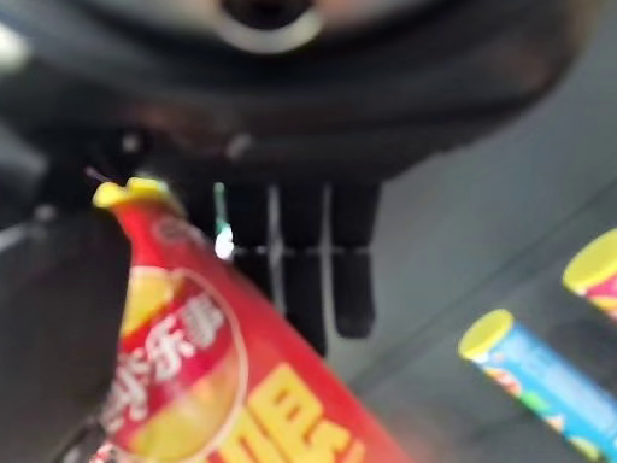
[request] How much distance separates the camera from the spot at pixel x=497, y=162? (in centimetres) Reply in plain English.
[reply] Judging by eye, the spot at pixel x=497, y=162 is 45.5 cm from the camera.
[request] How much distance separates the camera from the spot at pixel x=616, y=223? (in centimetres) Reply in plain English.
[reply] Judging by eye, the spot at pixel x=616, y=223 is 41.2 cm from the camera.
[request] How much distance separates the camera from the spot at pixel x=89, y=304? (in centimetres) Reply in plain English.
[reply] Judging by eye, the spot at pixel x=89, y=304 is 6.3 cm from the camera.
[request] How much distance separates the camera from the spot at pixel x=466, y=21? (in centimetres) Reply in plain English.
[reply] Judging by eye, the spot at pixel x=466, y=21 is 4.7 cm from the camera.
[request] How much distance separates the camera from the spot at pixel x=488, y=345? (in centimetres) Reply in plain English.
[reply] Judging by eye, the spot at pixel x=488, y=345 is 32.4 cm from the camera.
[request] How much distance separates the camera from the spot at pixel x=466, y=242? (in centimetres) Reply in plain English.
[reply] Judging by eye, the spot at pixel x=466, y=242 is 50.6 cm from the camera.
